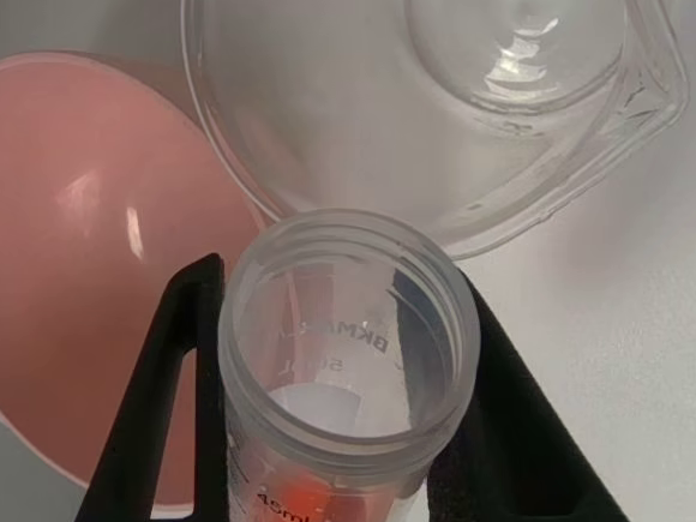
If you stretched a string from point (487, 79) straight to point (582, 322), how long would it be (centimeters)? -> 8 cm
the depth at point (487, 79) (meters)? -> 0.23 m
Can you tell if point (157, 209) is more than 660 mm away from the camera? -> no
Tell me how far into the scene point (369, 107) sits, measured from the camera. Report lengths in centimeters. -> 25 cm
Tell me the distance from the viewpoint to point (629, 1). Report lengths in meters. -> 0.21 m
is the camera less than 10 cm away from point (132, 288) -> no
